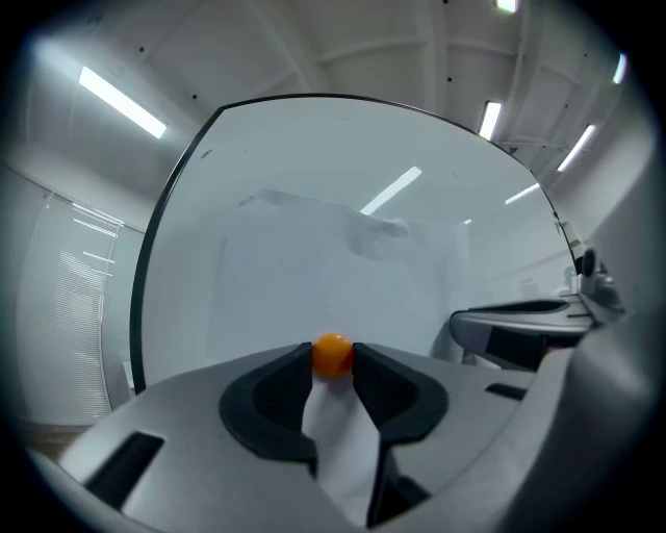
Input: At what distance from the camera does pixel 212,352 appear?
Output: 9.9 centimetres, roughly.
Input: How far does the camera sit from pixel 252,129?
Output: 18.9 centimetres.
Input: What's the depth to pixel 198,356?
Output: Estimated at 9.6 centimetres.
Input: how far pixel 198,356 from pixel 286,315
Output: ~8.8 centimetres
Input: Say the depth of pixel 286,315.
Output: I'd say 11.2 centimetres.
Input: Is pixel 439,240 further away from the camera than pixel 257,285? Yes or no?
Output: yes
